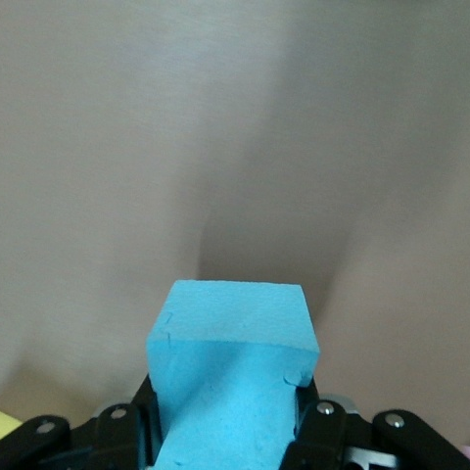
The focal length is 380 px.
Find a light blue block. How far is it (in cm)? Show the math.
Location: (233, 345)
Edge pixels: (150, 375), (311, 375)
Apparent span = 311 − 150 = 161 px
Real span ≈ 5.4 cm
Depth = focal length × real span / apparent span = 380 × 5.4 / 161 = 12.7 cm
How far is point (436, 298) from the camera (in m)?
0.22
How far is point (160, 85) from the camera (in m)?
0.19
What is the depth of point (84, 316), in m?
0.20
